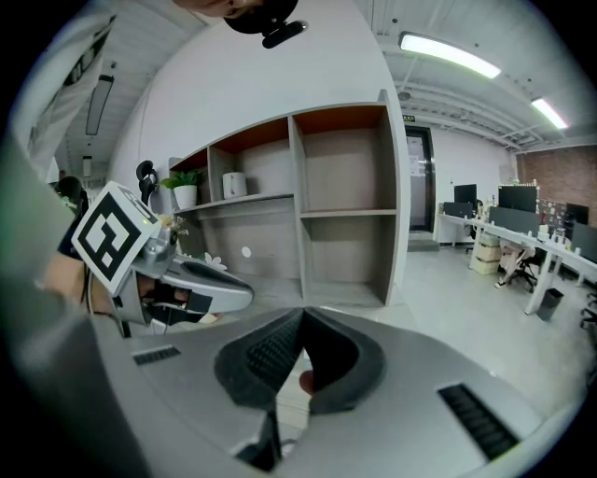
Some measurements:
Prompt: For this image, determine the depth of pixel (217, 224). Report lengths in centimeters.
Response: Roughly 61.0 centimeters

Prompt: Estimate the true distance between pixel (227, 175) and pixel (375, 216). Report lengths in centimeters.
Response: Roughly 51.5 centimeters

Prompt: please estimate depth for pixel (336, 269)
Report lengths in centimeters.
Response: Roughly 51.3 centimeters

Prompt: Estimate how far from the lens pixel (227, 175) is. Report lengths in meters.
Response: Roughly 0.424 meters

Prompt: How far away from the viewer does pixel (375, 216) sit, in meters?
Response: Roughly 0.428 meters

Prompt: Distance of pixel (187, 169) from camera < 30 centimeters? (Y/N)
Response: N

